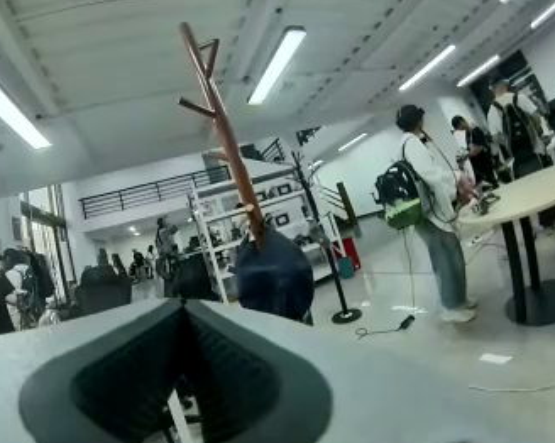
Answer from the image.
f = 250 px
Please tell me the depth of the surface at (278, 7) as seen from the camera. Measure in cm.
184.7 cm, roughly.
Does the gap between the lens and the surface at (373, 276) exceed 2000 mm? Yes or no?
yes
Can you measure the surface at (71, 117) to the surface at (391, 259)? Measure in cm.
roughly 467.0 cm
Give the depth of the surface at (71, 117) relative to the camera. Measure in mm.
Roughly 1963 mm.
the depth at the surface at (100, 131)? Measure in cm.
About 251.4 cm from the camera.
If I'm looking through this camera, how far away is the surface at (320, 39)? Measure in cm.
I'd estimate 257.6 cm.
